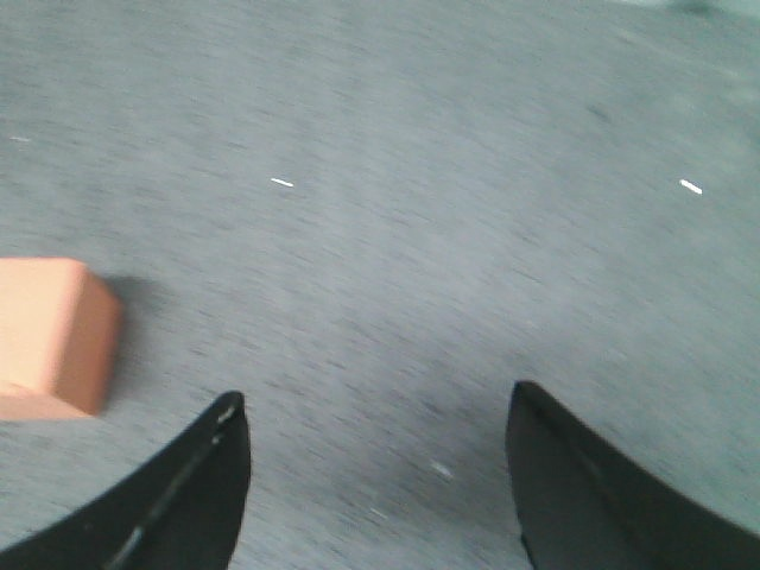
Prompt: Please report the left/right offset of the orange block at (59, 314) from the gripper. Use centimeters.
Response: Around 14.1 centimetres left.

Prompt: How far forward until the jaws are level with the orange block at (59, 314)? Use centimeters.
Response: Something like 13.3 centimetres.

